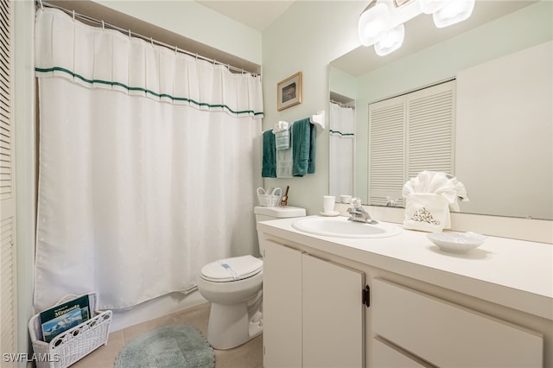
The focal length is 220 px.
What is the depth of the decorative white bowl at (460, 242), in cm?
64.2
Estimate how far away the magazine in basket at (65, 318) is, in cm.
123.4
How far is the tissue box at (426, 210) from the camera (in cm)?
94.0
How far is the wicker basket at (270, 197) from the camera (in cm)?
182.6
